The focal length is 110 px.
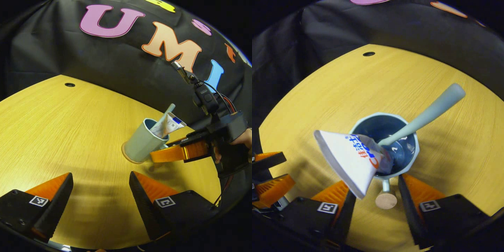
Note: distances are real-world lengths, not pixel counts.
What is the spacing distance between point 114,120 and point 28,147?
0.309 metres

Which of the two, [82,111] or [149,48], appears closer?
[82,111]

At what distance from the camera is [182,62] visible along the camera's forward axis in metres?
0.515

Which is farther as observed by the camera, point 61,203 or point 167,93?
point 167,93

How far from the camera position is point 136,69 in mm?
580

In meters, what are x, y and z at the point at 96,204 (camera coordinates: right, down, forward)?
(-0.046, 0.171, 0.159)

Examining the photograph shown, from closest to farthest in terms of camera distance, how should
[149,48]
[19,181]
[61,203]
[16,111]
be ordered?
[61,203] < [19,181] < [16,111] < [149,48]

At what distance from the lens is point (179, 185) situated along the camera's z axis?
0.962ft

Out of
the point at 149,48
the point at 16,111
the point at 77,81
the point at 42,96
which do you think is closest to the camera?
the point at 16,111

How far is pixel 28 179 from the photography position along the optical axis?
0.124 meters

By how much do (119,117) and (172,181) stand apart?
34.0cm

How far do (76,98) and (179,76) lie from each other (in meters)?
0.616

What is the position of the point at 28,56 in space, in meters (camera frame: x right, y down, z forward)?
(-0.578, -0.525, 0.363)

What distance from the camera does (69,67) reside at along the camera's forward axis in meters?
0.556

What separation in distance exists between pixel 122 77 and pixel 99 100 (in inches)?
9.81

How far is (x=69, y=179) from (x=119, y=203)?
13.6cm

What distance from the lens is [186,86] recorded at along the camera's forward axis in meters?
0.624

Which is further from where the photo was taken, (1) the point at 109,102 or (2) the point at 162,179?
(1) the point at 109,102

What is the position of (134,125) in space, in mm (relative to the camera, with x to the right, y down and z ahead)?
(34, -1, 459)

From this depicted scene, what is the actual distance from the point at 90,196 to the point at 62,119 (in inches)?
10.28

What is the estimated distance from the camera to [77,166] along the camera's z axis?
20.9 centimetres

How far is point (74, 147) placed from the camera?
0.248m

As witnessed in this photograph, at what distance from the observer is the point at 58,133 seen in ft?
0.820
